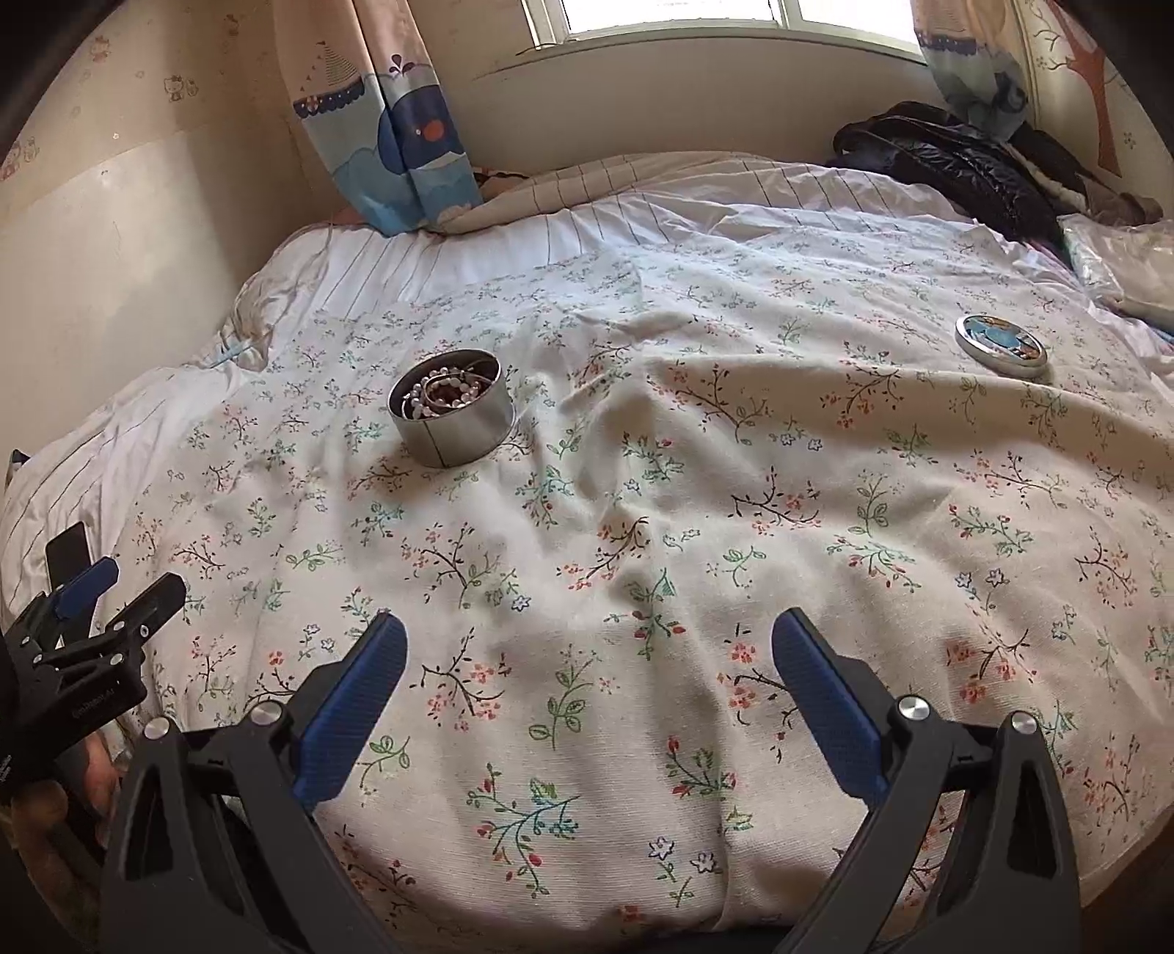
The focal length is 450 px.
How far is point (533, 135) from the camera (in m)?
0.874
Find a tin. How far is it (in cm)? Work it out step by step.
Location: (452, 426)
Edges: (400, 435), (505, 382)
Size in pixels = √((505 - 400)² + (435 - 382)²) = 118 px
True size ≈ 9.2 cm
Depth = focal length × true size / size in pixels = 450 × 9.2 / 118 = 35.1 cm
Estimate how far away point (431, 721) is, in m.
0.180
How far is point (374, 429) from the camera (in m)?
0.395
